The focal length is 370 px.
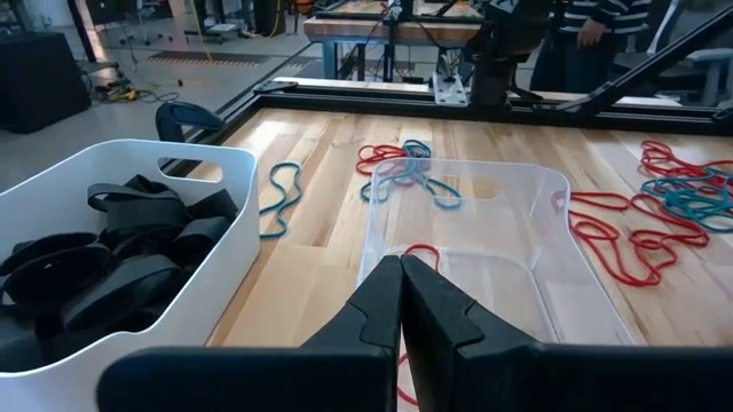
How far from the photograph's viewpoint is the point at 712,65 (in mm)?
1476

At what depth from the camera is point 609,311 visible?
26.3 cm

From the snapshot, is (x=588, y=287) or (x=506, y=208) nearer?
(x=588, y=287)

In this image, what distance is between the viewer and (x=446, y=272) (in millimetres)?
293

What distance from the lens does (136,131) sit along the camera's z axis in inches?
103.84

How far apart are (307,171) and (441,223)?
172 mm

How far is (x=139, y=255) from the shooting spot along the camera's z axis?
22.8 centimetres

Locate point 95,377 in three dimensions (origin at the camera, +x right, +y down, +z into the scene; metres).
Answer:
(-0.112, 0.069, 0.151)

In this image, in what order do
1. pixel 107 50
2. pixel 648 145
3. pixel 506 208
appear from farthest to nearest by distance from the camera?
pixel 107 50 > pixel 648 145 > pixel 506 208

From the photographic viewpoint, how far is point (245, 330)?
24.5cm

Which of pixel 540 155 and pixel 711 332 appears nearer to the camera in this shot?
pixel 711 332

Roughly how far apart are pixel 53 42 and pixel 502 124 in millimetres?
3443

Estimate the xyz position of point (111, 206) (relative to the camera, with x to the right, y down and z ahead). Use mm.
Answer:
(-170, -2, 242)

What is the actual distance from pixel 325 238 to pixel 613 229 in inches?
10.47

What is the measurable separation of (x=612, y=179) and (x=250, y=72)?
3.821 meters

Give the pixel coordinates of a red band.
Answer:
(418, 254)

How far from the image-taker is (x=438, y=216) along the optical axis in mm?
358

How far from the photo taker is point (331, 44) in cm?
152.7
